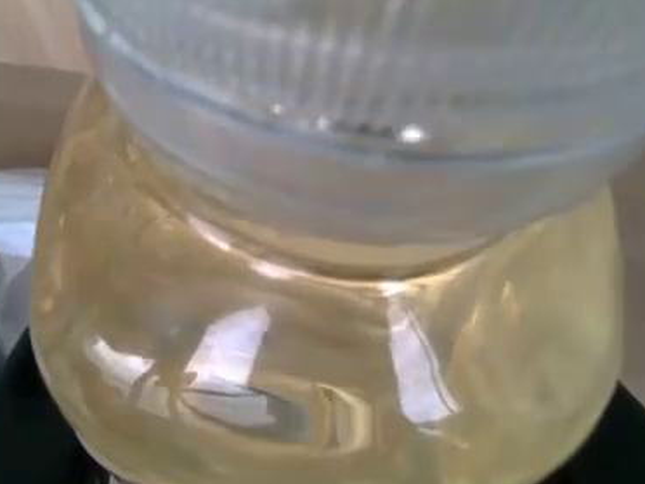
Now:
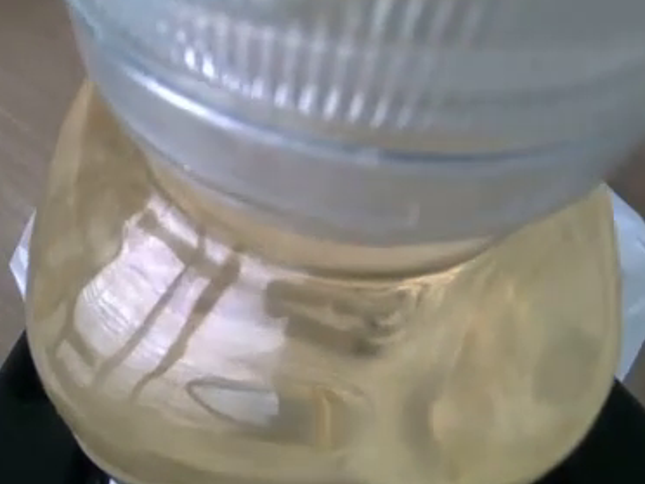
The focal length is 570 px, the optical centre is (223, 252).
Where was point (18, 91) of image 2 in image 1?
out of view
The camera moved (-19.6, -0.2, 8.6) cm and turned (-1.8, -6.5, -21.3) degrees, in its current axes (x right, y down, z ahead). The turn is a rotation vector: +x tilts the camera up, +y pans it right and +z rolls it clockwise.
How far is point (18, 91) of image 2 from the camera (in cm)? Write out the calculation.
Same point in image 1: out of view, so can't triangulate
Estimated depth: about 44.3 cm
